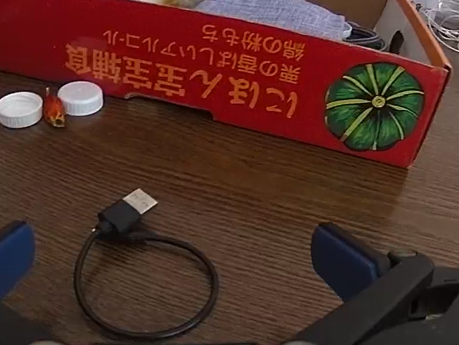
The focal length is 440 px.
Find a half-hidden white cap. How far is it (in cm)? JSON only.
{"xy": [81, 97], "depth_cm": 27.1}
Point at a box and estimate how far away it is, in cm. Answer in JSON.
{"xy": [334, 95], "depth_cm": 23.7}
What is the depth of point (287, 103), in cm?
25.0
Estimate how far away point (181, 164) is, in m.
0.238
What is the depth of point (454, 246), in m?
0.191
